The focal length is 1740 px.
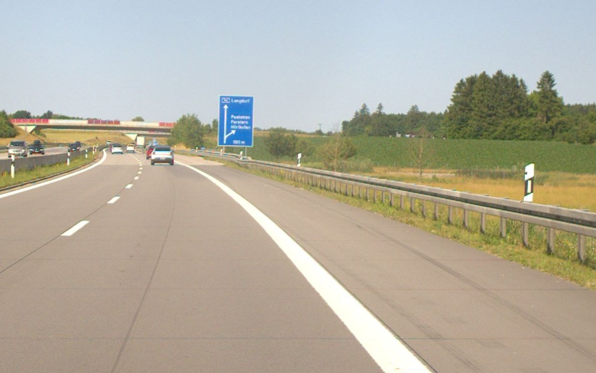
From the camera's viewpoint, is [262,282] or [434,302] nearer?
[434,302]

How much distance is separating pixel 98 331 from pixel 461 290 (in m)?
5.54

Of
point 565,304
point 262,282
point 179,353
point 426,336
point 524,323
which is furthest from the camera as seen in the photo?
point 262,282

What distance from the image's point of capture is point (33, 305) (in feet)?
54.5

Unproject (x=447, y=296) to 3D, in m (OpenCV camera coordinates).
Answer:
(1.53, 1.12, 17.99)

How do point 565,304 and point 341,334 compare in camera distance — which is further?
point 565,304

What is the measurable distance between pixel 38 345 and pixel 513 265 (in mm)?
10411

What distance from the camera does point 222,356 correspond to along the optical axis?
41.3ft

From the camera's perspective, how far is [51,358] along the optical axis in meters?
12.4

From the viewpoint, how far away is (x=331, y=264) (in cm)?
2260

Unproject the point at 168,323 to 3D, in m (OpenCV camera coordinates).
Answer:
(-1.11, 1.17, 14.96)

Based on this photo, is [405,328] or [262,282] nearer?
[405,328]

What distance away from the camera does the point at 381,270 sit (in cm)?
2137

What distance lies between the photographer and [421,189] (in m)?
40.6

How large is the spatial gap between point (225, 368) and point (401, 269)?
32.5 feet

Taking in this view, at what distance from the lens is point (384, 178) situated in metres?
48.7

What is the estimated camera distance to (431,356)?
12702 millimetres

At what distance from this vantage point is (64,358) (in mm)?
12411

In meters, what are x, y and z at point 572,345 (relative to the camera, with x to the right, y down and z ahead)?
(2.11, 1.22, 13.56)

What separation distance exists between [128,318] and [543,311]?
3.93m

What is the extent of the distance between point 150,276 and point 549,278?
15.1 feet

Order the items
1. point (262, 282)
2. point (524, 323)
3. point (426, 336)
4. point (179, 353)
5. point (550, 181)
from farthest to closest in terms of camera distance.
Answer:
1. point (550, 181)
2. point (262, 282)
3. point (524, 323)
4. point (426, 336)
5. point (179, 353)

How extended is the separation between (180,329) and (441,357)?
8.69 ft
